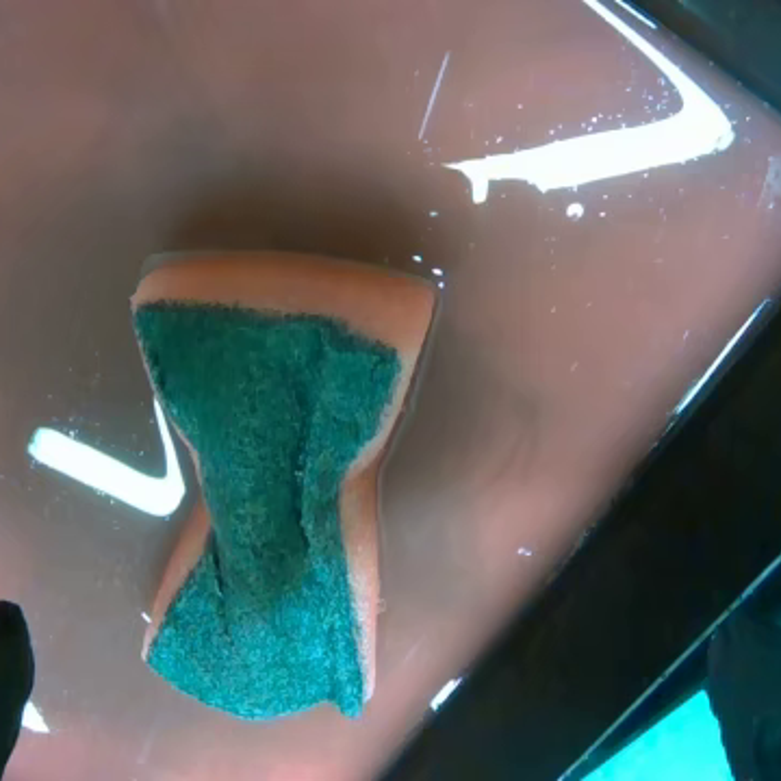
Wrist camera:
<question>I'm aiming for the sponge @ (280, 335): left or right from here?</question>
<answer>Left, I think.</answer>
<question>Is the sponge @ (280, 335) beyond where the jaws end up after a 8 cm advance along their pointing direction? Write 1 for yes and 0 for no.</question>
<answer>0</answer>
